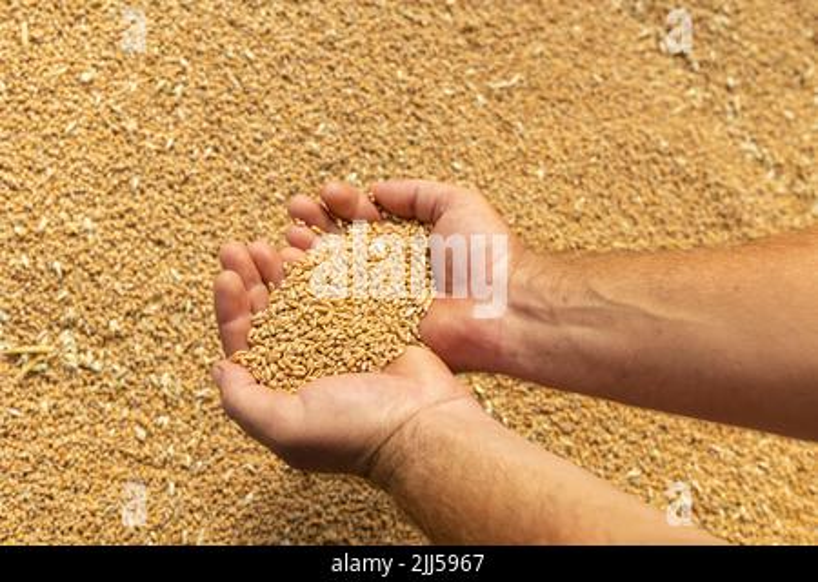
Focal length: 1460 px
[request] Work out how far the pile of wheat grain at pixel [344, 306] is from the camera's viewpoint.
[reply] about 0.77 metres
